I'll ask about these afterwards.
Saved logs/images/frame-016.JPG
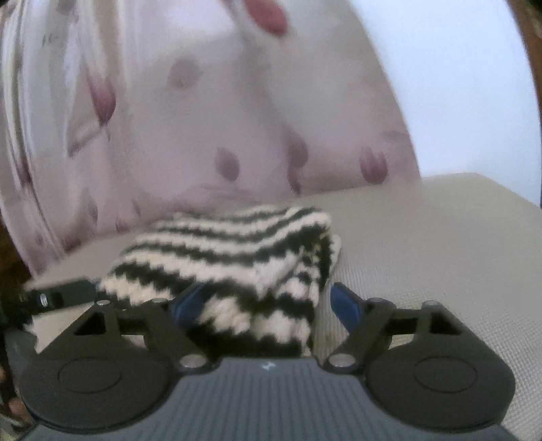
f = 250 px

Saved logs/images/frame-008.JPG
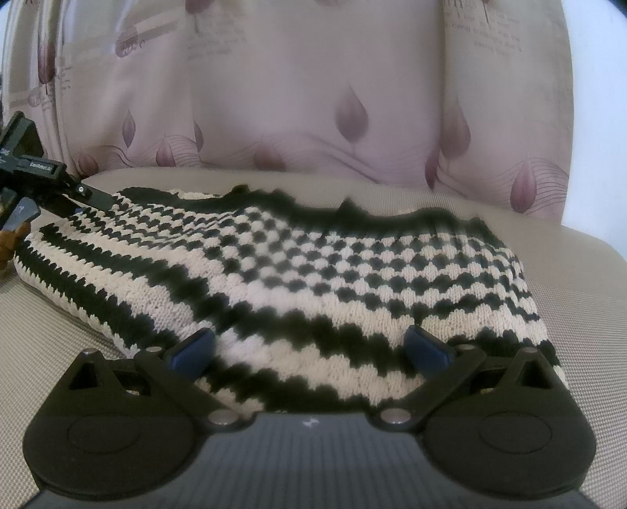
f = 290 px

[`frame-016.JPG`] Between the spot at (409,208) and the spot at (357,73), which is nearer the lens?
the spot at (409,208)

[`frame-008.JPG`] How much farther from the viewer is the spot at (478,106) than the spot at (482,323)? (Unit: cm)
18.3 cm

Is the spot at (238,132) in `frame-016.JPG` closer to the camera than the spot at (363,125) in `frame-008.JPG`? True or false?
false

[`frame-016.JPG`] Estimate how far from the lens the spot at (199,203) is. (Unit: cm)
56.4 cm

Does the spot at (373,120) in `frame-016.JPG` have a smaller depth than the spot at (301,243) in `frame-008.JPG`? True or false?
false

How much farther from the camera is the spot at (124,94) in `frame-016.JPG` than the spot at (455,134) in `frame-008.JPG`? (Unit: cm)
10.1 cm

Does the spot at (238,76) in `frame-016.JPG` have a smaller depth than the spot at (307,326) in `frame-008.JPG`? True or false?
false

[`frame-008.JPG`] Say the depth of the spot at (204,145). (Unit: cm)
48.8 cm

